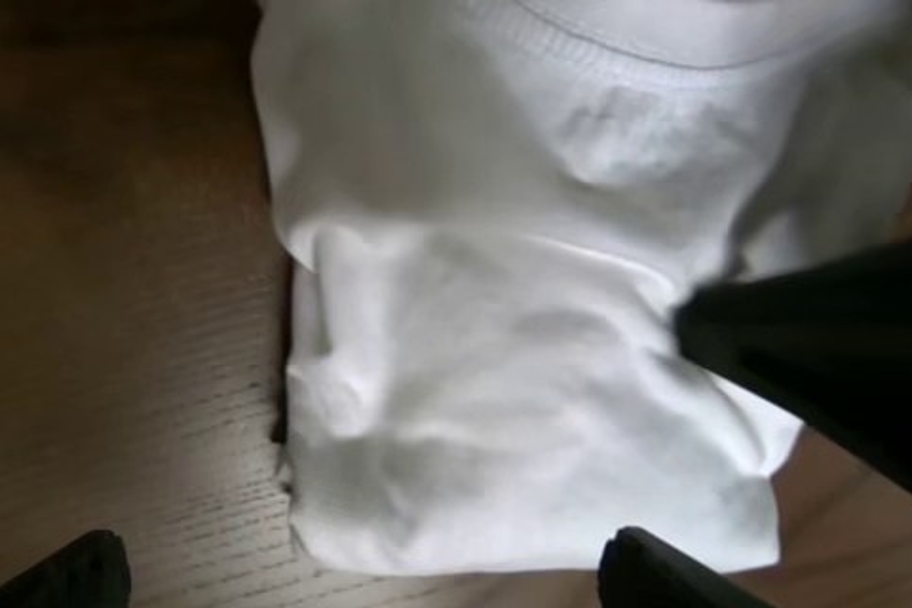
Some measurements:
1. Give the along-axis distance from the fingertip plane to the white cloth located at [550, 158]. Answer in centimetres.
9.4
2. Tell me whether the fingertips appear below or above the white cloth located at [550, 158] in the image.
below
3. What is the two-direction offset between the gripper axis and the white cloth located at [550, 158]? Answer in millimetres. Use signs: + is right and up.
[48, 45]
